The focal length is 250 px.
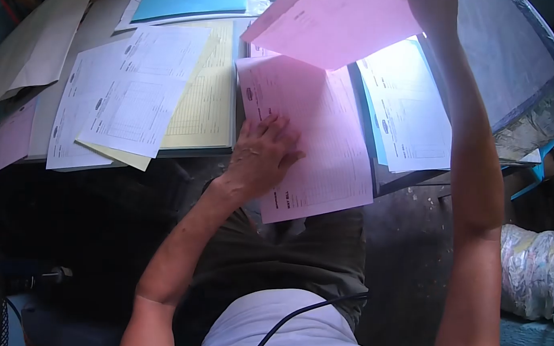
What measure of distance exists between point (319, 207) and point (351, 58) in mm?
285

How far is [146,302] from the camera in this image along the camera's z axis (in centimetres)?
28.0

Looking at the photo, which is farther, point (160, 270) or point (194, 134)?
point (194, 134)

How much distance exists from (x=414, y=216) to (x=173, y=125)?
1.255 m

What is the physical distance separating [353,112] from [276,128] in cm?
17.7

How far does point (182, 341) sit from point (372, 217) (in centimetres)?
104.0

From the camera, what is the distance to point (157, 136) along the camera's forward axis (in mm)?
425

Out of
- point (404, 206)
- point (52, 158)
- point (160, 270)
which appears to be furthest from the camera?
point (404, 206)

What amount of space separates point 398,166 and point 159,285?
46.8 centimetres

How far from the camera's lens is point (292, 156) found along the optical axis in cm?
40.2

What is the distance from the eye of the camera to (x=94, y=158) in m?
0.398

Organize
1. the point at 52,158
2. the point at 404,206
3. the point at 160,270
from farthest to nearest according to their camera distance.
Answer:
the point at 404,206 → the point at 52,158 → the point at 160,270

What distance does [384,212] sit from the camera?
118.4cm

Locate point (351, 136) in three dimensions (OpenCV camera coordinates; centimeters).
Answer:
(14.3, -7.0, 45.5)

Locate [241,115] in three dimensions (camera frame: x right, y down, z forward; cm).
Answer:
(-6.9, -11.3, 47.2)

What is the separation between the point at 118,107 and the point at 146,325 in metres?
0.430

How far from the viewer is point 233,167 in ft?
1.241

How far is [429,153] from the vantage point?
0.462 m

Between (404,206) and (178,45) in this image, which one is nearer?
(178,45)

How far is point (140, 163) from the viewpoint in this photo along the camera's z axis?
40.8 centimetres

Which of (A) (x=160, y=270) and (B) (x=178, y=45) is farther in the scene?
(B) (x=178, y=45)

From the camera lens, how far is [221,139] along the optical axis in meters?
0.432

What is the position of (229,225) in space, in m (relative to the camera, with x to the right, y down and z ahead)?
(-0.126, 0.139, 0.637)
